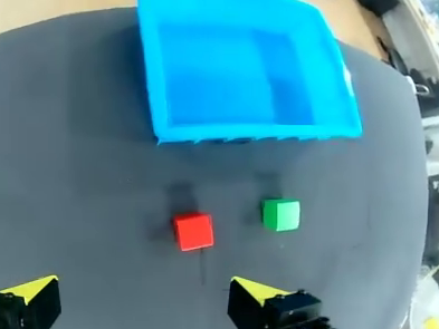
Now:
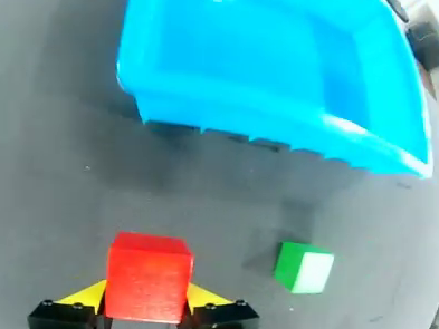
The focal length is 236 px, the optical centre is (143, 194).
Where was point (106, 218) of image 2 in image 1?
[147, 211]
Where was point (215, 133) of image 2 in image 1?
[204, 141]
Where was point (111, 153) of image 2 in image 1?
[141, 168]
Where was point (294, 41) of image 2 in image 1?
[246, 59]
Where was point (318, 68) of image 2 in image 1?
[266, 75]
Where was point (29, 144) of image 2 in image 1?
[79, 174]
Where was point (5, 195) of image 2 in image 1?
[67, 214]
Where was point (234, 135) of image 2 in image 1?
[216, 140]
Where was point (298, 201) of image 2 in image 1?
[267, 172]
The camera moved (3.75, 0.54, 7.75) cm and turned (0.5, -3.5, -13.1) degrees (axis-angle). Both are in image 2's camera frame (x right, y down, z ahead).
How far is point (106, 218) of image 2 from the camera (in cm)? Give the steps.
Same point in image 1: (147, 211)
Lens distortion: small
Corrected for the turn = (147, 211) rotated by (-0.5, 3.5, 13.1) degrees = (157, 215)
Parallax in x = 157 - 106 = 51 px
Pixels from centre = 157 - 143 = 14 px
Depth = (focal length * move right - pixels from centre * move ahead) / parallax = (236 * 3.75 - 14 * 7.75) / 51 = (885 - 108.5) / 51 = 776.5 / 51 = 15.2 cm
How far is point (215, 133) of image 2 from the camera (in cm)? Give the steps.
Same point in image 1: (204, 141)
Lens distortion: small
Corrected for the turn = (204, 141) rotated by (-0.5, 3.5, 13.1) degrees = (230, 159)
Parallax in y = 159 - 133 = 26 px
Pixels from centre = 159 - 194 = -35 px
Depth = (focal length * move down - pixels from centre * move ahead) / parallax = (236 * 0.54 - (-35) * 7.75) / 26 = (127.44 - (-271.25)) / 26 = 398.69 / 26 = 15.3 cm
